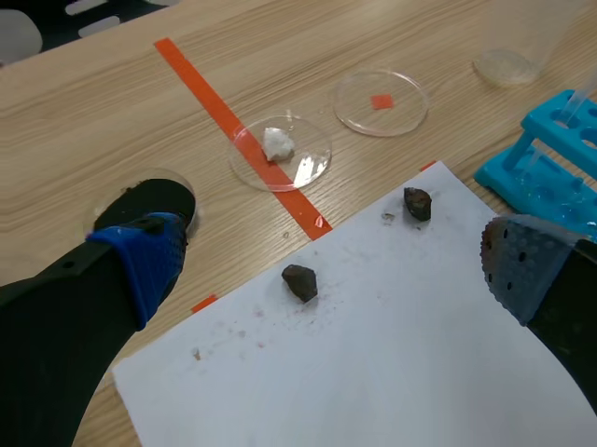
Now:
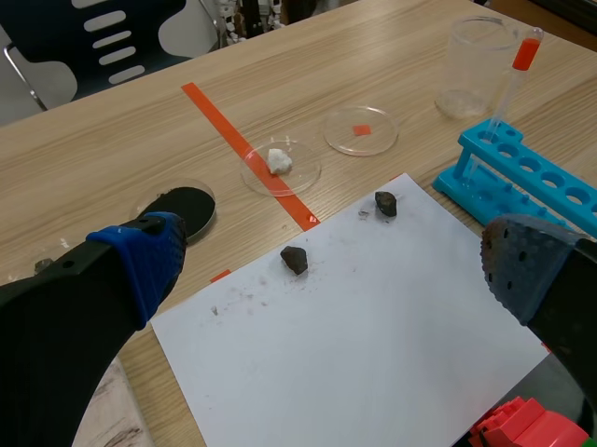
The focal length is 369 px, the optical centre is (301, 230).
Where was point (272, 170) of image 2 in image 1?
[269, 157]
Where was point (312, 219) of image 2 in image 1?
[322, 223]
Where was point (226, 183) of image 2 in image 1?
[210, 174]
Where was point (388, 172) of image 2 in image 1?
[417, 159]
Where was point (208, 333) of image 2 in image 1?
[188, 387]
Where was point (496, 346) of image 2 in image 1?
[570, 407]
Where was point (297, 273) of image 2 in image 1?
[303, 300]
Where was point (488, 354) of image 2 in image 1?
[559, 418]
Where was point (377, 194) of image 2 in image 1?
[406, 191]
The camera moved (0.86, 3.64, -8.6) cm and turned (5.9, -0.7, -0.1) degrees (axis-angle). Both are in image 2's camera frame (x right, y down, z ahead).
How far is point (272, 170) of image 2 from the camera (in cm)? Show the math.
Match in image 1: (269, 157)
Lens distortion: small
With the camera's turn undone = (269, 157) rotated by (-5.9, 0.7, 0.1) degrees = (274, 196)
Parallax in y = 196 - 170 = 26 px
Pixels from centre = 196 - 230 = -34 px
Depth = (focal length * move down - pixels from centre * move ahead) / parallax = (369 * 3.64 - (-34) * (-8.6)) / 26 = (1343.16 - 292.4) / 26 = 1050.76 / 26 = 40.4 cm
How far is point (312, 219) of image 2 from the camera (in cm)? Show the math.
Match in image 1: (322, 223)
Lens distortion: small
With the camera's turn undone = (322, 223) rotated by (-5.9, 0.7, 0.1) degrees = (327, 261)
Parallax in y = 261 - 219 = 42 px
Pixels from centre = 261 - 230 = 31 px
Depth = (focal length * move down - pixels from centre * move ahead) / parallax = (369 * 3.64 - 31 * (-8.6)) / 42 = (1343.16 - (-266.6)) / 42 = 1609.76 / 42 = 38.3 cm
